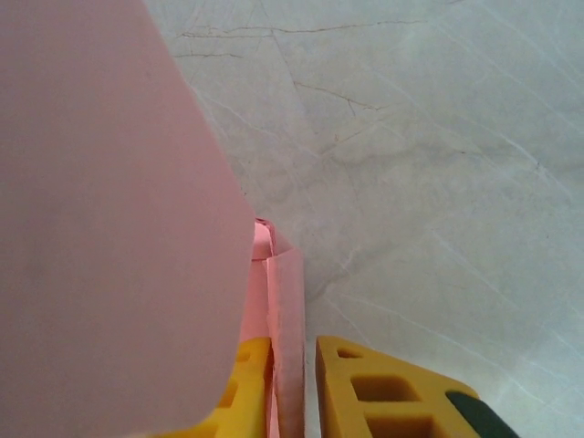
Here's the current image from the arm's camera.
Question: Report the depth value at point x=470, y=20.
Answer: I'd estimate 0.102 m.

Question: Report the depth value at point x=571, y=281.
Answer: I'd estimate 0.103 m.

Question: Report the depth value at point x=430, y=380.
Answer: I'd estimate 0.066 m.

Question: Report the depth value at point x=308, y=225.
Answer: I'd estimate 0.112 m.

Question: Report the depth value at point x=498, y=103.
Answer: I'd estimate 0.103 m.

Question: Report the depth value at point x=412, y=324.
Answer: I'd estimate 0.110 m.

